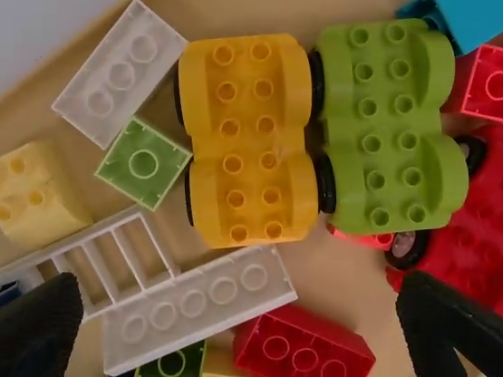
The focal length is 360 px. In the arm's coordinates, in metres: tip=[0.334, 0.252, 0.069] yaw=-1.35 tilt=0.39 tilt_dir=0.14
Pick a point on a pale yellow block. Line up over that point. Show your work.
Pale yellow block: pixel (28, 195)
Where the gripper would land: (235, 227)
Error right in the picture ≈ -0.097 m
Error up in the picture ≈ 0.016 m
Picture right, in the arm's axes = (cos(yaw), sin(yaw)) = (cos(-1.35), sin(-1.35)) = (0.219, -0.976)
Picture up, in the arm's axes = (-sin(yaw), cos(yaw)) = (0.976, 0.219)
Move = error right * picture right + error up * picture up = -0.097 * (0.219, -0.976) + 0.016 * (0.976, 0.219) = (-0.006, 0.098) m
Goal = tip + move = (0.334, 0.252) + (-0.006, 0.098) = (0.328, 0.350) m
Length of the move = sqrt((-0.006)^2 + 0.098^2) = 0.098 m
Lined up already (within 0.02 m)? 0.098 >= 0.02, so no
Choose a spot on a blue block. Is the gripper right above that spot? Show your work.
Blue block: pixel (471, 14)
Where the gripper would land: (235, 227)
Error right in the picture ≈ 0.103 m
Error up in the picture ≈ 0.095 m
Picture right, in the arm's axes = (cos(yaw), sin(yaw)) = (cos(-1.35), sin(-1.35)) = (0.219, -0.976)
Picture up, in the arm's axes = (-sin(yaw), cos(yaw)) = (0.976, 0.219)
Move = error right * picture right + error up * picture up = 0.103 * (0.219, -0.976) + 0.095 * (0.976, 0.219) = (0.115, -0.080) m
Goal = tip + move = (0.334, 0.252) + (0.115, -0.080) = (0.449, 0.172) m
Length of the move = sqrt(0.115^2 + (-0.080)^2) = 0.140 m
Lined up (within 0.02 m)? 0.140 >= 0.02, so no
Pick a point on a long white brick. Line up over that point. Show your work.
Long white brick: pixel (205, 305)
Where the gripper would land: (235, 227)
Error right in the picture ≈ -0.015 m
Error up in the picture ≈ -0.041 m
Picture right, in the arm's axes = (cos(yaw), sin(yaw)) = (cos(-1.35), sin(-1.35)) = (0.219, -0.976)
Picture up, in the arm's axes = (-sin(yaw), cos(yaw)) = (0.976, 0.219)
Move = error right * picture right + error up * picture up = -0.015 * (0.219, -0.976) + (-0.041) * (0.976, 0.219) = (-0.043, 0.006) m
Goal = tip + move = (0.334, 0.252) + (-0.043, 0.006) = (0.291, 0.258) m
Length of the move = sqrt((-0.043)^2 + 0.006^2) = 0.043 m
Lined up already (within 0.02 m)? 0.043 >= 0.02, so no
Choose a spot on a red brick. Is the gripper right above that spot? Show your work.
Red brick: pixel (304, 344)
Where the gripper would land: (235, 227)
Error right in the picture ≈ 0.034 m
Error up in the picture ≈ -0.062 m
Picture right, in the arm's axes = (cos(yaw), sin(yaw)) = (cos(-1.35), sin(-1.35)) = (0.219, -0.976)
Picture up, in the arm's axes = (-sin(yaw), cos(yaw)) = (0.976, 0.219)
Move = error right * picture right + error up * picture up = 0.034 * (0.219, -0.976) + (-0.062) * (0.976, 0.219) = (-0.053, -0.047) m
Goal = tip + move = (0.334, 0.252) + (-0.053, -0.047) = (0.281, 0.205) m
Length of the move = sqrt((-0.053)^2 + (-0.047)^2) = 0.071 m
Lined up (within 0.02 m)? 0.071 >= 0.02, so no
